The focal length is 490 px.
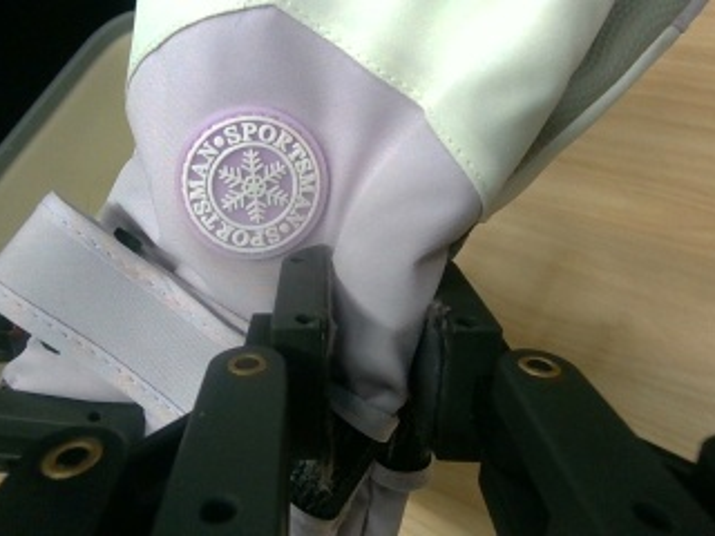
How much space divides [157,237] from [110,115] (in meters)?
0.32

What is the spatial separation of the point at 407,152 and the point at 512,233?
20.4 centimetres

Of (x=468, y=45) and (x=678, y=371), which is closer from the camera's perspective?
(x=468, y=45)

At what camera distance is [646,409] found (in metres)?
0.21

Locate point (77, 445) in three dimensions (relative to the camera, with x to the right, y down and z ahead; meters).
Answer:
(-0.032, 0.020, 0.052)

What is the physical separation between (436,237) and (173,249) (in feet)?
0.18

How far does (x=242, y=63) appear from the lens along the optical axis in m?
0.08

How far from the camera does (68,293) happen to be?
0.10m

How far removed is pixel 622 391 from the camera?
0.716ft

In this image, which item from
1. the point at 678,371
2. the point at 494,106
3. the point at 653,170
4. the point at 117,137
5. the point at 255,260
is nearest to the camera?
the point at 494,106

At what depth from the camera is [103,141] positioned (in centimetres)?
36.8

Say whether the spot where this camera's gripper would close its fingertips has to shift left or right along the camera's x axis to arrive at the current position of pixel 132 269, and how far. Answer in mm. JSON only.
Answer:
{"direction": "left", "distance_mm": 46}

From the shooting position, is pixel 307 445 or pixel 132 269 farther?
pixel 132 269

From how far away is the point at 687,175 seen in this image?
0.25 m

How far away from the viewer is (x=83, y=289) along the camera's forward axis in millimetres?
97

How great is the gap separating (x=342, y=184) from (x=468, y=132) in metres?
0.02

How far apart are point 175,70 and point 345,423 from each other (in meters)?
0.07

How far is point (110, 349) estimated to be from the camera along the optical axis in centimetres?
9.8

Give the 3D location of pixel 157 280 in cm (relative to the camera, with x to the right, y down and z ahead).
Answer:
(-4.2, 0.3, 9.9)

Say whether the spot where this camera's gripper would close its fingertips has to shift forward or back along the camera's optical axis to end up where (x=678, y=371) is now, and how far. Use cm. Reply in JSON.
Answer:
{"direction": "forward", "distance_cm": 10.3}

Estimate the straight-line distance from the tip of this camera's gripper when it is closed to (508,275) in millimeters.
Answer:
164

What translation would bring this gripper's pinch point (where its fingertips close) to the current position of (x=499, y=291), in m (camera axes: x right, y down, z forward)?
(0.073, 0.006, 0.142)

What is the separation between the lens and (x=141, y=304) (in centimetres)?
9.9

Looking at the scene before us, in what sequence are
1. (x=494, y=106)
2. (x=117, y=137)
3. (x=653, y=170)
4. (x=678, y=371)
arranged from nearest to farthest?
(x=494, y=106) → (x=678, y=371) → (x=653, y=170) → (x=117, y=137)

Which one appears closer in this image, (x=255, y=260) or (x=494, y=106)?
(x=494, y=106)

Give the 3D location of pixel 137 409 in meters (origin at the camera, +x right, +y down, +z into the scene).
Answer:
(-0.046, 0.030, 0.098)
